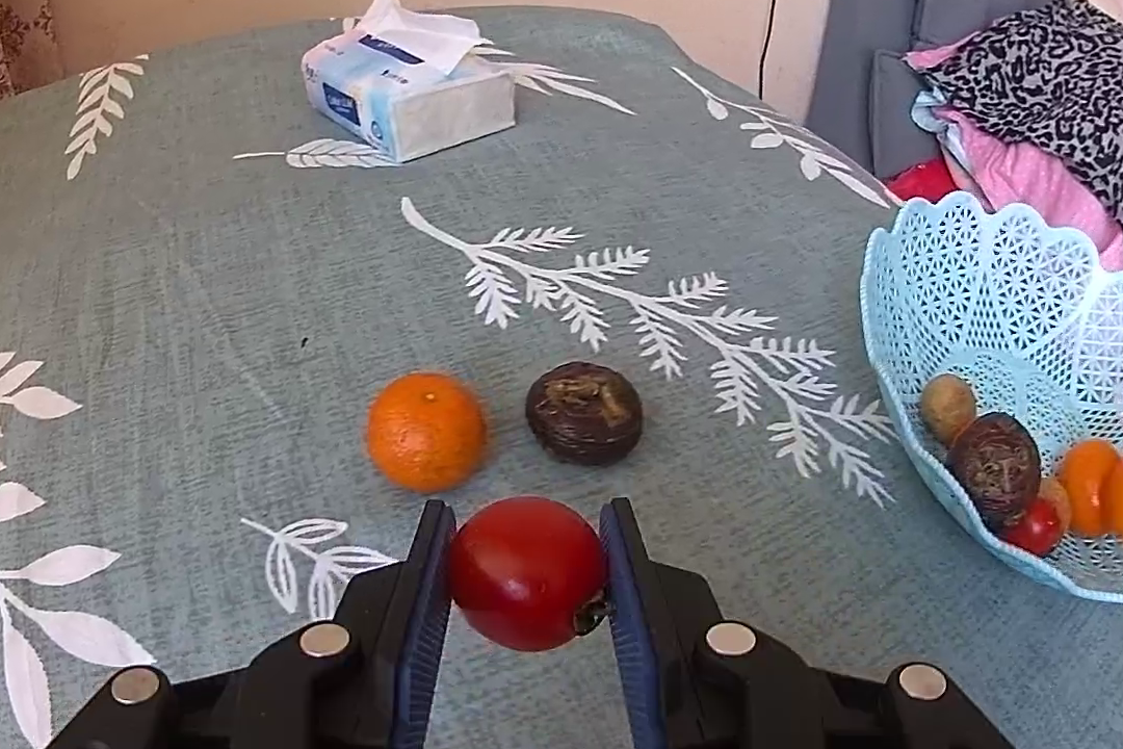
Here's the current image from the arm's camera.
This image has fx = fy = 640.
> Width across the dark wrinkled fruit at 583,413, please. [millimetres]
Approximately 40 millimetres.
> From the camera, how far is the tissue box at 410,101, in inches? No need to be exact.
13 inches, roughly.
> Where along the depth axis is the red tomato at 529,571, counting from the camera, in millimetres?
Around 104 millimetres.
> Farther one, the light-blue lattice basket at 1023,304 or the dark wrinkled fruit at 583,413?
the light-blue lattice basket
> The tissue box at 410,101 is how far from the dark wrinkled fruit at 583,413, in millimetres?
Approximately 223 millimetres.
